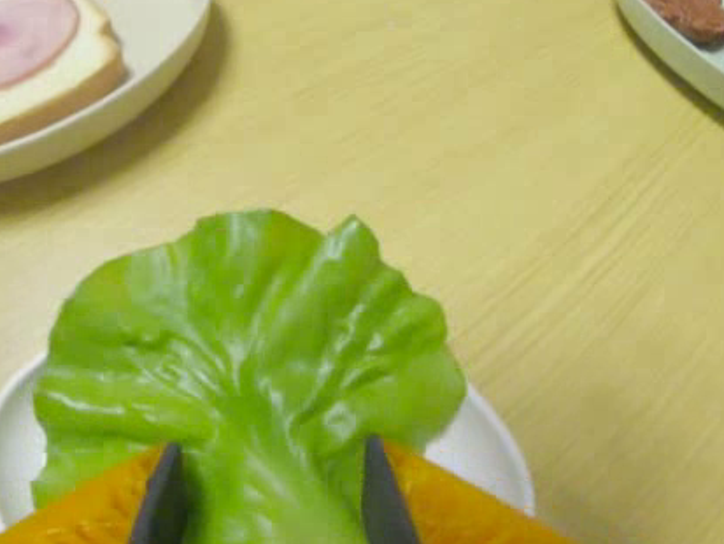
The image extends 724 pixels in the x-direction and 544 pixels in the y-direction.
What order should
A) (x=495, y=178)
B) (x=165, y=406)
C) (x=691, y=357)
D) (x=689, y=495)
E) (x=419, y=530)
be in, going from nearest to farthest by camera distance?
1. (x=419, y=530)
2. (x=165, y=406)
3. (x=689, y=495)
4. (x=691, y=357)
5. (x=495, y=178)

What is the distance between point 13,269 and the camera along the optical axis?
0.597 feet

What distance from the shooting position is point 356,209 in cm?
21.7

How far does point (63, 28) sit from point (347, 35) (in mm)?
142

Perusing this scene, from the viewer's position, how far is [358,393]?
0.15m

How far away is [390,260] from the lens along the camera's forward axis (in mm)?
207

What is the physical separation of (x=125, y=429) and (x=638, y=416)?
167mm

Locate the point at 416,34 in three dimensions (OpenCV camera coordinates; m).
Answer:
(0.032, -0.142, 0.279)

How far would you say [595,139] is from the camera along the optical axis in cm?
24.9

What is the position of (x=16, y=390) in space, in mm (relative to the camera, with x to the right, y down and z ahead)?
(-105, 44, 151)

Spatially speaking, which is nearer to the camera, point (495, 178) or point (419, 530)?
point (419, 530)

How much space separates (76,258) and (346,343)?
10.6 centimetres

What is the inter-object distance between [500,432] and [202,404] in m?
0.09

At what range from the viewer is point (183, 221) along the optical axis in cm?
20.3

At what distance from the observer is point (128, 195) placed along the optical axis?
20.6 cm

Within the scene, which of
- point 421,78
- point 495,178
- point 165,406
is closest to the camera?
point 165,406

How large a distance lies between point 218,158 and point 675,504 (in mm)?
232

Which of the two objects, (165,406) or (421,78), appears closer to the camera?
(165,406)

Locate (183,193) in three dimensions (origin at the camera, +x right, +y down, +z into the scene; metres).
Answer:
(-0.068, -0.034, 0.210)

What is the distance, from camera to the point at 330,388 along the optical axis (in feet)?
0.50

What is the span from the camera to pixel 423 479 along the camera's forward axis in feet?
0.42

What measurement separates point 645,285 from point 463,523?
146 mm

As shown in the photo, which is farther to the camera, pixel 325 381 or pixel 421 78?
pixel 421 78
